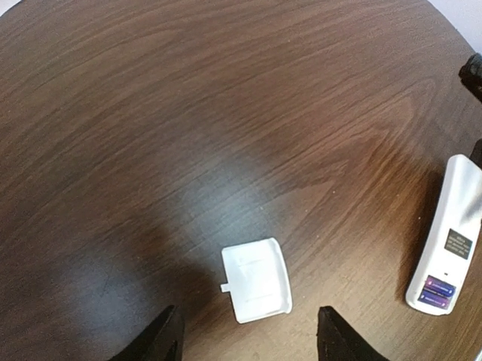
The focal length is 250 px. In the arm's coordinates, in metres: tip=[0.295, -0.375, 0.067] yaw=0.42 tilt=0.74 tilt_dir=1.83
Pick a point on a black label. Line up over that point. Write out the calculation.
Black label: at (459, 244)
Spot straight below the gripper: (237, 300)
Gap right in the image: about 0.179 m
Gap up in the image: about 0.025 m
Image right, in the arm's axes = (cos(yaw), sin(yaw)) = (cos(0.42), sin(0.42)) = (0.913, 0.408)
Image up, in the arm's axes = (-sin(yaw), cos(yaw)) = (-0.408, 0.913)
Move = gap right * image right + gap up * image up = 0.179 * (0.913, 0.408) + 0.025 * (-0.408, 0.913) = (0.153, 0.096) m
New position = tip + move = (0.295, -0.375) + (0.153, 0.096) = (0.448, -0.279) m
Length of the move = sqrt(0.153^2 + 0.096^2) = 0.181 m
Lined up to begin with (within 0.02 m)? 0.181 >= 0.02, so no
